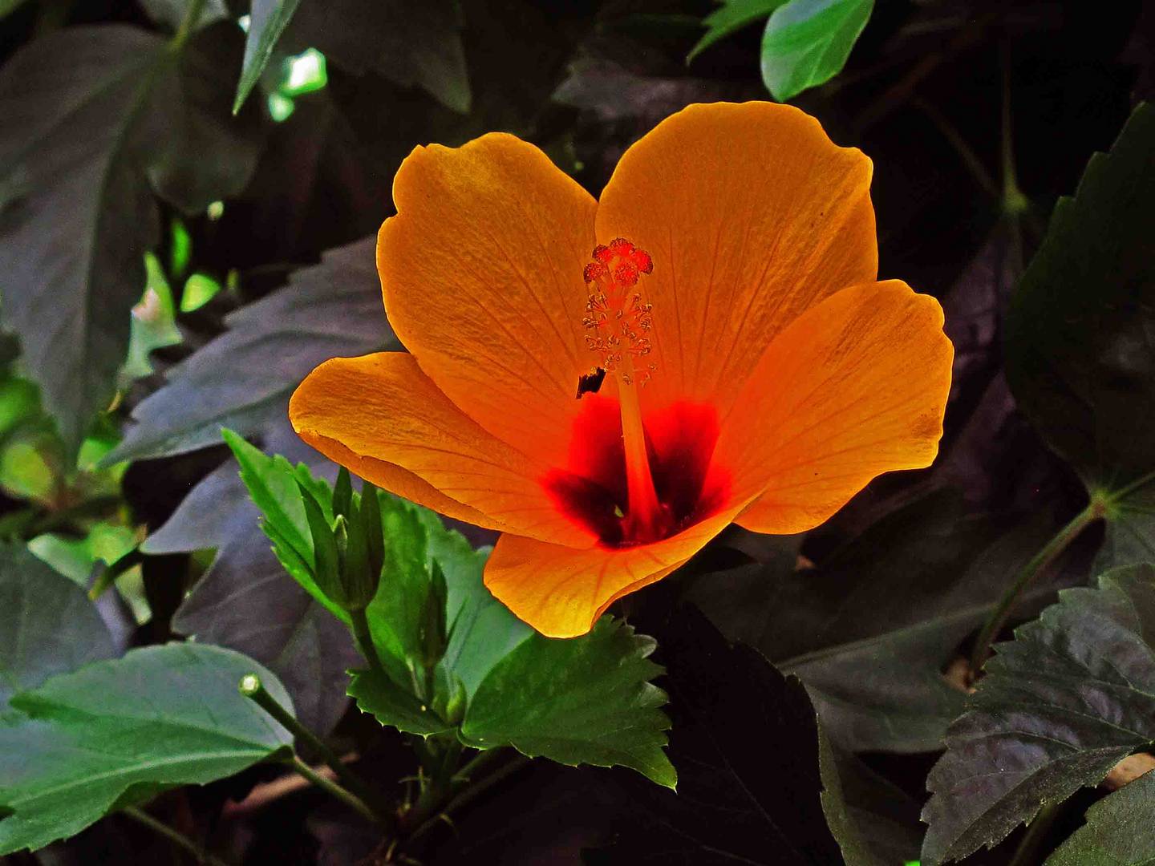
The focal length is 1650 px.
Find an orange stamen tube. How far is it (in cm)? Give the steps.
Pixel: (618, 358)
Edges: (611, 243), (646, 538)
Size in pixels = √((646 - 611)² + (538 - 243)²) = 297 px
Actual size ≈ 5.8 cm
Distance from the camera = focal length · actual size / size in pixels = 1650 · 5.8 / 297 = 32.2 cm
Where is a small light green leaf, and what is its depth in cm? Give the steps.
Pixel: (577, 702)
Edges: (475, 695), (659, 707)
Size in pixels = √((659 - 475)² + (707 - 695)²) = 184 px
Actual size ≈ 3.4 cm
Distance from the camera = focal length · actual size / size in pixels = 1650 · 3.4 / 184 = 30.5 cm
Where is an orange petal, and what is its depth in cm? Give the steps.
Pixel: (492, 283)
Edges: (462, 147), (536, 454)
Size in pixels = √((536 - 462)² + (454 - 147)²) = 316 px
Actual size ≈ 6.0 cm
Distance from the camera = focal length · actual size / size in pixels = 1650 · 6.0 / 316 = 31.3 cm
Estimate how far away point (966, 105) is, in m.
0.413
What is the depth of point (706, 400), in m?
0.333
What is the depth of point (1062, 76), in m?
0.404
